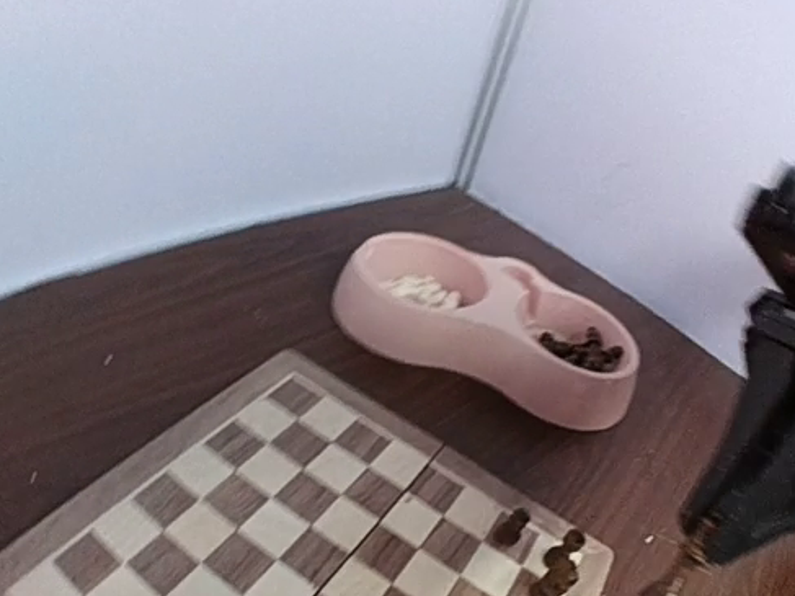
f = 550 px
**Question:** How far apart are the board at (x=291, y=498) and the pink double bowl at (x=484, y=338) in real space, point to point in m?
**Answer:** roughly 0.229 metres

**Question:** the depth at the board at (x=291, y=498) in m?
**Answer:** roughly 0.320 metres

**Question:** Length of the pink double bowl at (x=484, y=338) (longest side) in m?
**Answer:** roughly 0.285 metres

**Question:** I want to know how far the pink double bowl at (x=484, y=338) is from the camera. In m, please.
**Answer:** roughly 0.473 metres

